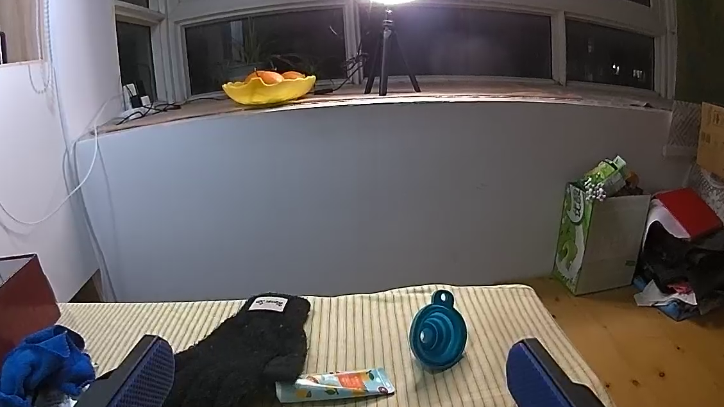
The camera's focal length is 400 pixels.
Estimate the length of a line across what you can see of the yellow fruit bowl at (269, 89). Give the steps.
Physical size ≈ 18.6 cm
Edge pixels: (224, 91), (310, 90)
Size in the image = √((310 - 224)² + (91 - 90)²) = 86 px
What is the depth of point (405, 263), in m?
0.885
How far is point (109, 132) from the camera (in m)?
0.768
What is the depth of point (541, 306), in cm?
42.7
